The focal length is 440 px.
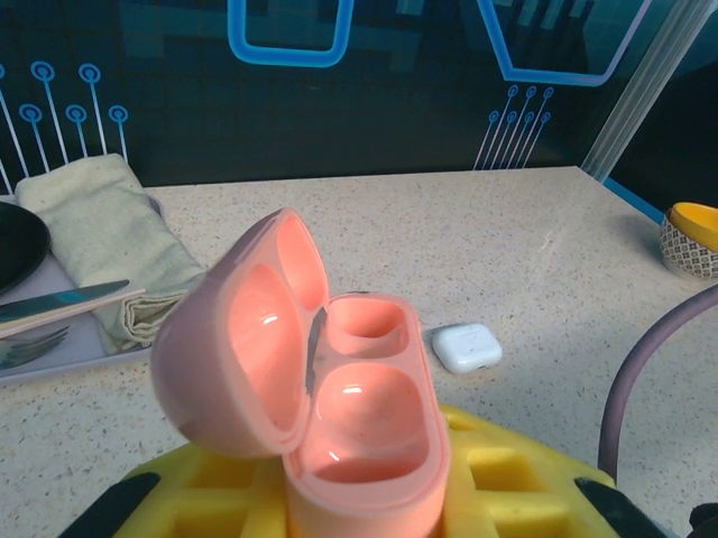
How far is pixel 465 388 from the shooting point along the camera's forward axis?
370 millimetres

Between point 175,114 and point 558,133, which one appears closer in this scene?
point 175,114

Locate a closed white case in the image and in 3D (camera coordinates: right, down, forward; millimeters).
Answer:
[467,346], at (94, 68, 380)

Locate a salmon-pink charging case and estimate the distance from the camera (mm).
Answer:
(337, 392), 69 mm

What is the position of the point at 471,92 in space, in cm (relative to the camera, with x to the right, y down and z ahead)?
(15.8, -24.7, 60.9)

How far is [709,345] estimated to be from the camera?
18.70 inches

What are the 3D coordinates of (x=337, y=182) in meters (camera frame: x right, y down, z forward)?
(-0.030, -0.116, 0.590)

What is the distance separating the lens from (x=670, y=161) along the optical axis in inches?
28.17

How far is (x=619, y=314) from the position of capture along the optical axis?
0.488 m

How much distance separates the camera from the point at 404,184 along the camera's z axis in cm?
62.1

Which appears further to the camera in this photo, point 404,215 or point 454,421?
point 404,215

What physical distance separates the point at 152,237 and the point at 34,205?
4.96 inches

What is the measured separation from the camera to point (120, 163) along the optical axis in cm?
45.4

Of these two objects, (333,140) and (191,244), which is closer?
(191,244)

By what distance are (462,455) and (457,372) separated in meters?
0.320

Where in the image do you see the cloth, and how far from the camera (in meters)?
(107, 241), 0.388 meters

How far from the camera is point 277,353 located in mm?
65

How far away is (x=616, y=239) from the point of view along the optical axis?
61.7 centimetres

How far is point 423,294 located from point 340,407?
0.391 meters

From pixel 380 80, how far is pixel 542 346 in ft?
1.197
